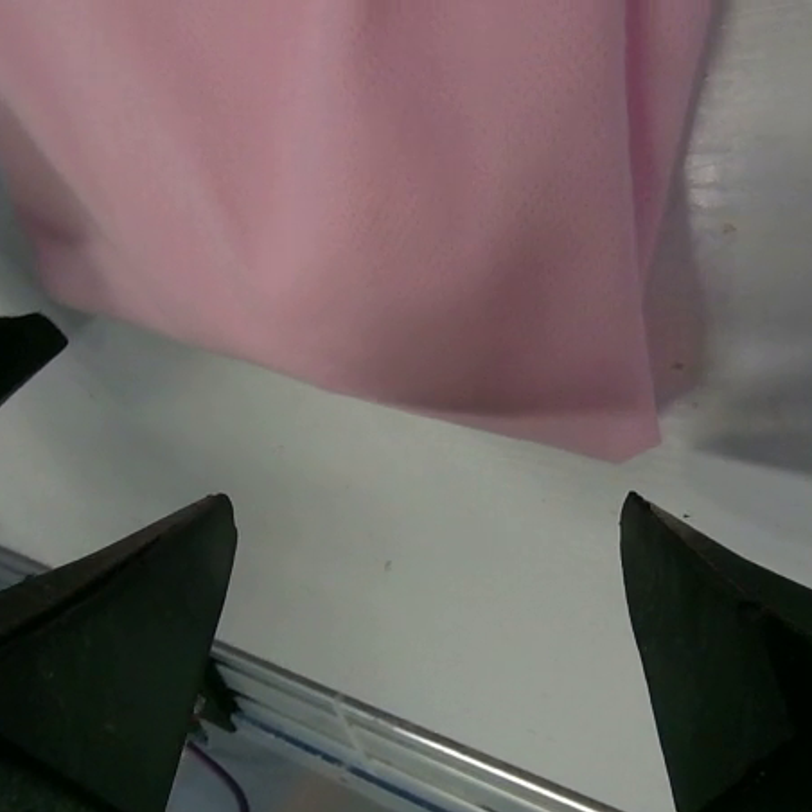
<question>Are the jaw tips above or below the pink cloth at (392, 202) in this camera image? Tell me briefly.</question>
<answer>The jaw tips appear below the pink cloth at (392, 202) in the camera image.</answer>
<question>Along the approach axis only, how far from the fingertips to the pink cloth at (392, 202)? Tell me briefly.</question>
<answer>The pink cloth is 3.1 centimeters ahead.</answer>
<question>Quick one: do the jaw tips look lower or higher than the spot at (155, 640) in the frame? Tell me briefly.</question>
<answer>The jaw tips are higher in the frame.</answer>
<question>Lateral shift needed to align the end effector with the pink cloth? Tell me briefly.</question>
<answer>About 0.5 centimeters to the left, I think.</answer>
